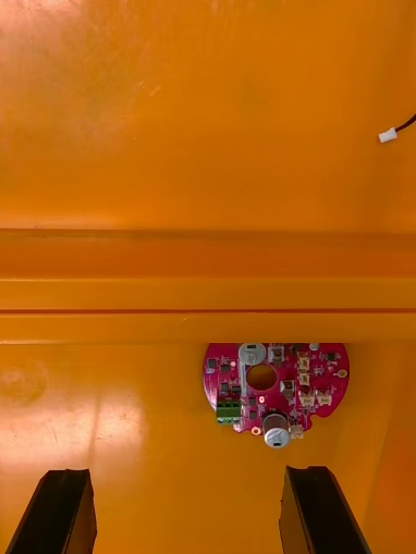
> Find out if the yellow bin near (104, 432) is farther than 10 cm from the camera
yes
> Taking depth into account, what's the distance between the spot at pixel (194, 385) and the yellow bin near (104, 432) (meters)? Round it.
0.07 m
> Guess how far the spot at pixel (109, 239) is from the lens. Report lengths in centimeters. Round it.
23 cm
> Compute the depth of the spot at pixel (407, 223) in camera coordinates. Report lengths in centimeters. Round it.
26 cm
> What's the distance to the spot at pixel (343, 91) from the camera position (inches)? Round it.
9 in
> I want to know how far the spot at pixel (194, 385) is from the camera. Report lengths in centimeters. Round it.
28 cm
